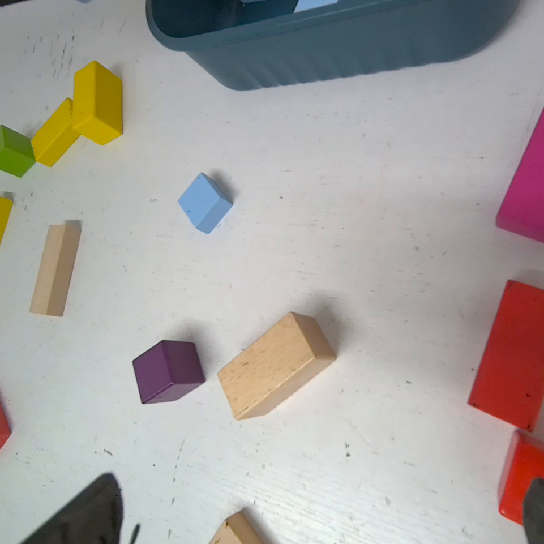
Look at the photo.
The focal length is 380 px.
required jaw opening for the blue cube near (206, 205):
3cm
